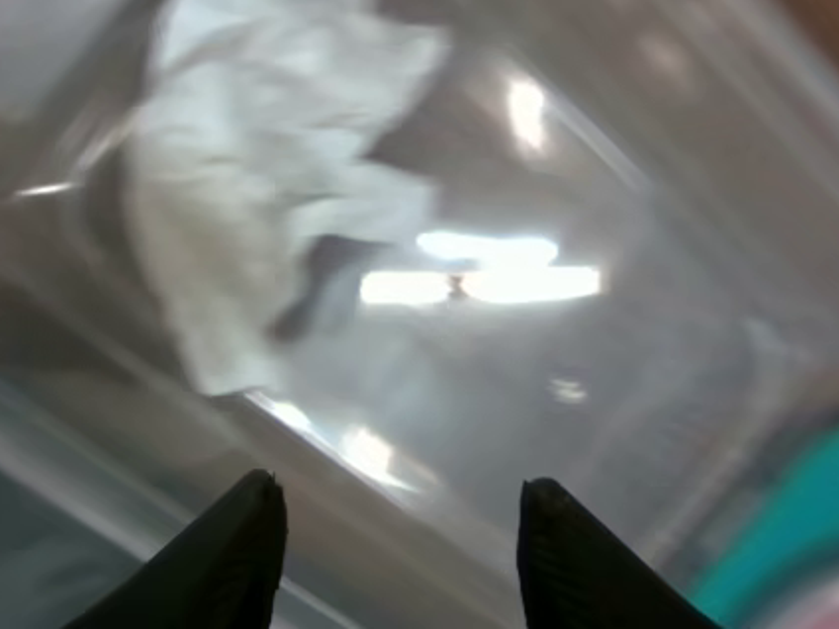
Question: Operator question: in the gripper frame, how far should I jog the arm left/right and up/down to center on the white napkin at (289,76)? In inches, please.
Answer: It's 1.3 in left and 1.6 in up.

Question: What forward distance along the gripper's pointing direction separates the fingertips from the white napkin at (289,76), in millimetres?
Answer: The white napkin at (289,76) is 127 mm ahead.

